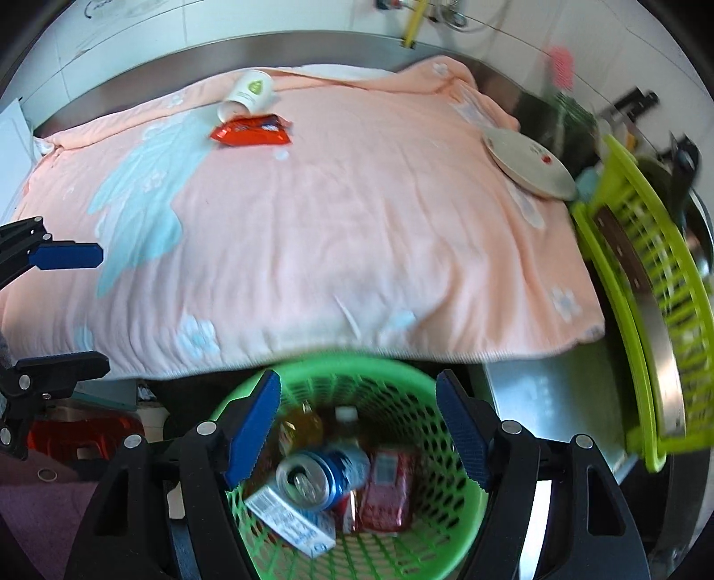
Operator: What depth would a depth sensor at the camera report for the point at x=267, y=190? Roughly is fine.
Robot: 26 centimeters
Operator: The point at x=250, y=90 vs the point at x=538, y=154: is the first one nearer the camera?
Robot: yes
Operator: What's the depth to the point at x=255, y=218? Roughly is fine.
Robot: 24 centimeters
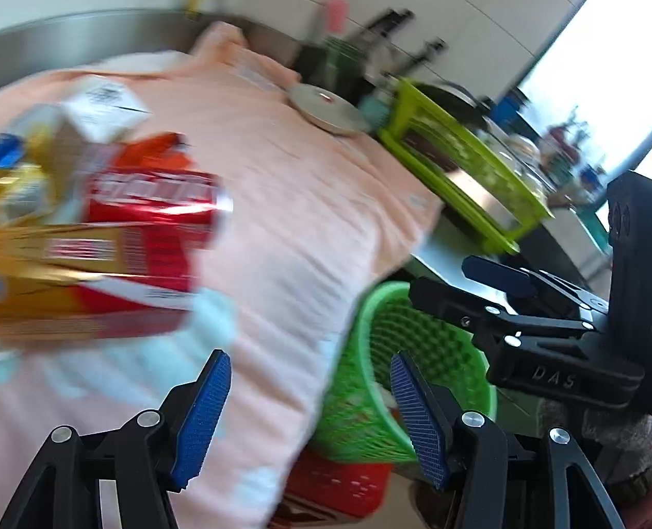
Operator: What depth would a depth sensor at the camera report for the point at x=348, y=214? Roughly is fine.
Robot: 42 centimeters
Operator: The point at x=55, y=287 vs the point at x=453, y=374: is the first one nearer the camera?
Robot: yes
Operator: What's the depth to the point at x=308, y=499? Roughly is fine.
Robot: 42 centimeters
